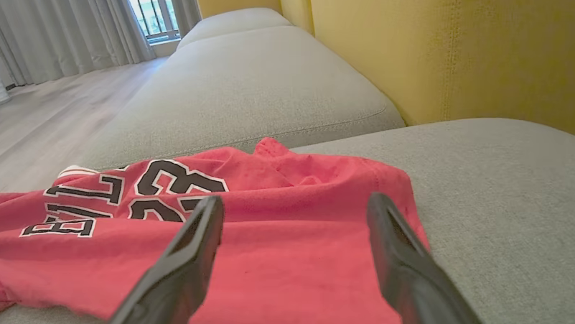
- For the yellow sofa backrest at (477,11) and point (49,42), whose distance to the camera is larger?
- point (49,42)
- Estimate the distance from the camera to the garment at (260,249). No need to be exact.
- 24 cm
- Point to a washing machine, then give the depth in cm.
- washing machine not found
